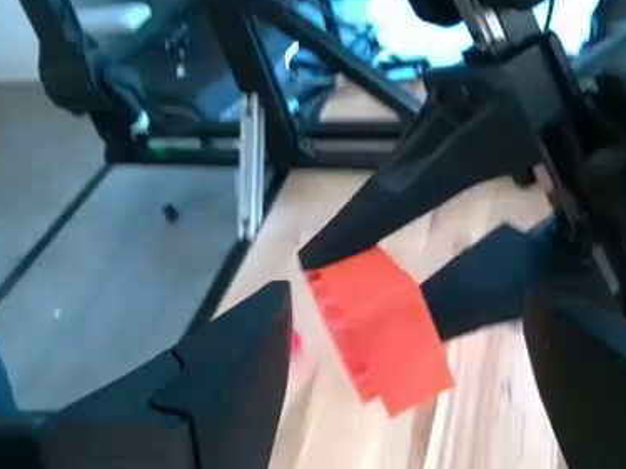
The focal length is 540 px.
Q: How far do you reckon point (50, 159) is from the block near (381, 331)? (Unit: centimeters) No need to be exact. Reply in plain English.
A: About 277 cm apart.
Q: Can you tell how much farther the camera is from point (50, 159) than from the block near (381, 331)? (Unit: centimeters) No need to be exact. Reply in plain English.
A: 247 cm more distance.
Q: Find the depth of point (161, 211). (Unit: centimeters) No need to be exact. Reply in plain English.
A: That's 207 cm.
Q: Estimate depth: point (386, 176). (Unit: centimeters) No need to be exact. Reply in plain English.
A: Roughly 16 cm.
Q: How far are point (444, 227) and point (131, 97) from each other? (Unit: centimeters) No need to be exact. Reply in plain English.
A: Around 45 cm.
Q: Quick check: how far is point (161, 211) from point (519, 399)? (Unit: centimeters) No need to be exact. Reply in plain English.
A: I'd say 184 cm.
Q: Is point (131, 97) or is point (444, 227) the farther one from the camera? Reply in plain English.
A: Point (131, 97) sits farther back.
